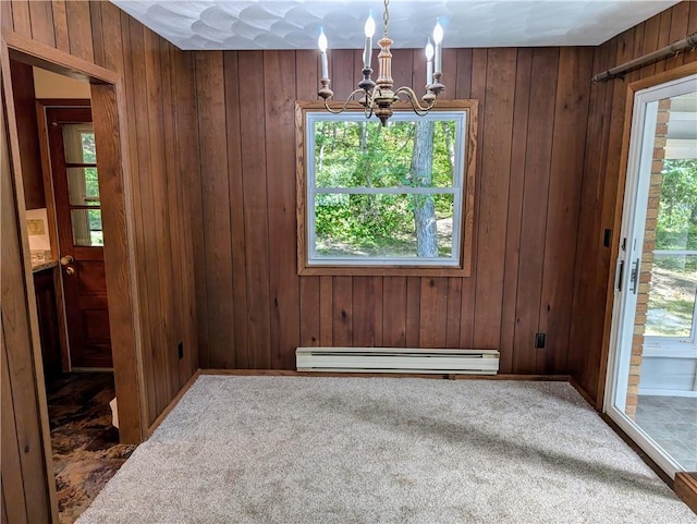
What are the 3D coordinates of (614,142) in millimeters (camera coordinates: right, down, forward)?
(1748, -786, 2947)

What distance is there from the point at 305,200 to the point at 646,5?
2.38 metres

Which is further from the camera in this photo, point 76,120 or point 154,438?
point 76,120

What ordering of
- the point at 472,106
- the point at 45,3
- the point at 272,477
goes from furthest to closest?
the point at 472,106 → the point at 272,477 → the point at 45,3

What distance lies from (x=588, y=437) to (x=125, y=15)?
12.1 feet

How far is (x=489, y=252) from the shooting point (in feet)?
11.5

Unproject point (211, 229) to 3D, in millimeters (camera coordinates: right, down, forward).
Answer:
(-1080, -258, 3547)

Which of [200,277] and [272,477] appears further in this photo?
[200,277]

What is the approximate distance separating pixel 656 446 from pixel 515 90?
2.47 meters

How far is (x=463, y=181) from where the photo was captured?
3.43 m

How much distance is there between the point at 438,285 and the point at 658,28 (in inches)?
82.5

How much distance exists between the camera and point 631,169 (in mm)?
2756

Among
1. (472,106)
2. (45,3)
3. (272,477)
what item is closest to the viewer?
(45,3)

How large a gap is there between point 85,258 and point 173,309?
3.47 feet

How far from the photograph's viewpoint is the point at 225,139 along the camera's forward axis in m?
3.44

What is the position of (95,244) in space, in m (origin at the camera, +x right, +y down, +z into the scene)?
(-2.06, -0.14, 3.65)

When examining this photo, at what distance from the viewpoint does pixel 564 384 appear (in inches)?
140

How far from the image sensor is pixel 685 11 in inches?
89.6

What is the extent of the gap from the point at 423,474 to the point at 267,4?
8.76 ft

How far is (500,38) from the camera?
3.02m

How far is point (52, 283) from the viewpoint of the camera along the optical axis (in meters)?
3.64

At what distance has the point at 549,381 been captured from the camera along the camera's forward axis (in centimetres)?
360

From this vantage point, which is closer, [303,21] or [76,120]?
[303,21]
